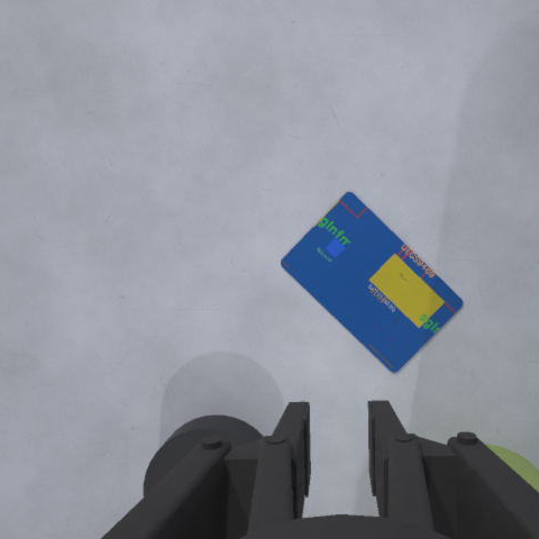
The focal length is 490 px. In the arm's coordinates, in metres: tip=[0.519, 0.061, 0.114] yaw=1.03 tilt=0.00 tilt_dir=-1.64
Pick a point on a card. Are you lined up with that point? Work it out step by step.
Card: at (372, 282)
Spot straight below the gripper: (338, 356)
Gap right in the image ≈ 0.019 m
Gap up in the image ≈ 0.039 m
Image right, in the arm's axes = (cos(yaw), sin(yaw)) = (cos(1.03), sin(1.03)) = (0.515, 0.857)
Image up, in the arm's axes = (-sin(yaw), cos(yaw)) = (-0.857, 0.515)
Move = gap right × image right + gap up × image up = 0.019 × (0.515, 0.857) + 0.039 × (-0.857, 0.515) = (-0.024, 0.036) m
Goal = tip + move = (0.519, 0.061) + (-0.024, 0.036) = (0.495, 0.097) m
Length of the move = √((-0.024)² + 0.036²) = 0.043 m
Lined up (within 0.02 m)? 0.043 ≥ 0.02, so no
